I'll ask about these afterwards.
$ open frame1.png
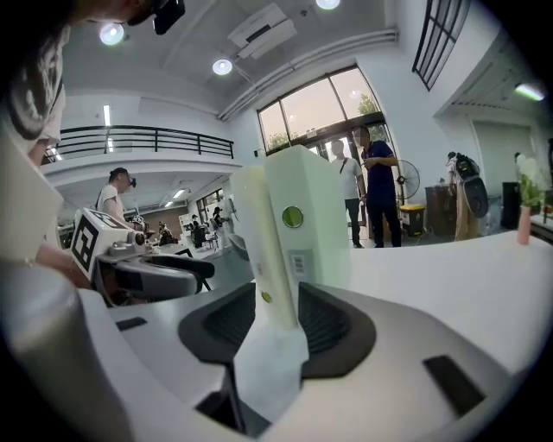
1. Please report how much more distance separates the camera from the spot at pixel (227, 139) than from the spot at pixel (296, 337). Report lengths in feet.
12.9 feet
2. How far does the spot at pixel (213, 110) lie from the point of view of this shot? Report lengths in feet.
11.7 feet
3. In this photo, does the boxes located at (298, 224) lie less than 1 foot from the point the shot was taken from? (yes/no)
yes
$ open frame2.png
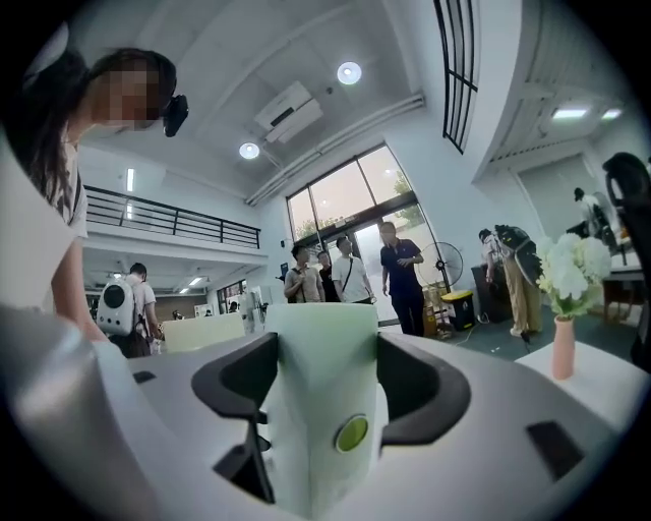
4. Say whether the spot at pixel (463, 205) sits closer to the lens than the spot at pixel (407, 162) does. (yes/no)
yes
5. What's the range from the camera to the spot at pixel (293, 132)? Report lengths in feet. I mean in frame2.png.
10.5 feet
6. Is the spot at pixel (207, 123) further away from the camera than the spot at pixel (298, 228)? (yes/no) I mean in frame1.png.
yes
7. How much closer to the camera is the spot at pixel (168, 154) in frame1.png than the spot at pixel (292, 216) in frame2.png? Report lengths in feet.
7.8 feet
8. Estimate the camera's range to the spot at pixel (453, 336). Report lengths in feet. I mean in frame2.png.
5.2 feet
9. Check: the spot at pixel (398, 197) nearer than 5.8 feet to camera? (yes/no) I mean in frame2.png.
no
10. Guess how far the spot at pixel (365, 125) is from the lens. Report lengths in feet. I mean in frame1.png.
7.5 feet
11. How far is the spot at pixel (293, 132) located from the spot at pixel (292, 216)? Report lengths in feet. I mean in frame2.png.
7.8 feet
